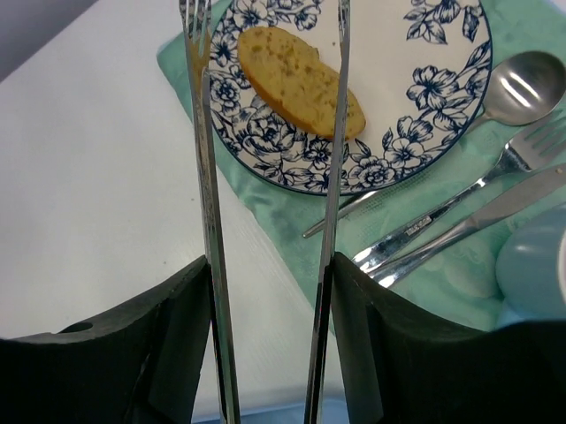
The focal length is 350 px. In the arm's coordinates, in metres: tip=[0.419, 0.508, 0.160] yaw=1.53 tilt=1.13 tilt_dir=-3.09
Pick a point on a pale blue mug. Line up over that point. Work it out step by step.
Pale blue mug: pixel (531, 261)
Where the gripper would land: (308, 278)
Gap right in the picture ≈ 0.122 m
Gap up in the picture ≈ 0.000 m
Picture right, in the arm's axes = (cos(yaw), sin(yaw)) = (cos(1.53), sin(1.53)) = (0.041, 0.999)
Picture up, in the arm's axes = (-sin(yaw), cos(yaw)) = (-0.999, 0.041)
Move = gap right × picture right + gap up × picture up = 0.122 × (0.041, 0.999) + 0.000 × (-0.999, 0.041) = (0.005, 0.122) m
Target = tip + move = (0.419, 0.508) + (0.005, 0.122) = (0.424, 0.630) m
Length of the move = √(0.005² + 0.122²) = 0.122 m
Lined up before moving (within 0.02 m)? 0.122 ≥ 0.02, so no
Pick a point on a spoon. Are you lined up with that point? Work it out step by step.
Spoon: pixel (525, 90)
Where the gripper would land: (308, 278)
Gap right in the picture ≈ 0.157 m
Gap up in the picture ≈ 0.122 m
Picture right, in the arm's axes = (cos(yaw), sin(yaw)) = (cos(1.53), sin(1.53)) = (0.041, 0.999)
Picture up, in the arm's axes = (-sin(yaw), cos(yaw)) = (-0.999, 0.041)
Move = gap right × picture right + gap up × picture up = 0.157 × (0.041, 0.999) + 0.122 × (-0.999, 0.041) = (-0.115, 0.162) m
Target = tip + move = (0.419, 0.508) + (-0.115, 0.162) = (0.304, 0.670) m
Length of the move = √((-0.115)² + 0.162²) = 0.199 m
Lined up (within 0.02 m)? 0.199 ≥ 0.02, so no
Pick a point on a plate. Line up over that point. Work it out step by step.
Plate: pixel (421, 52)
Where the gripper would land: (308, 278)
Gap right in the picture ≈ 0.094 m
Gap up in the picture ≈ 0.167 m
Picture right, in the arm's axes = (cos(yaw), sin(yaw)) = (cos(1.53), sin(1.53)) = (0.041, 0.999)
Picture up, in the arm's axes = (-sin(yaw), cos(yaw)) = (-0.999, 0.041)
Move = gap right × picture right + gap up × picture up = 0.094 × (0.041, 0.999) + 0.167 × (-0.999, 0.041) = (-0.163, 0.101) m
Target = tip + move = (0.419, 0.508) + (-0.163, 0.101) = (0.256, 0.609) m
Length of the move = √((-0.163)² + 0.101²) = 0.192 m
Lined up before moving (within 0.02 m)? 0.192 ≥ 0.02, so no
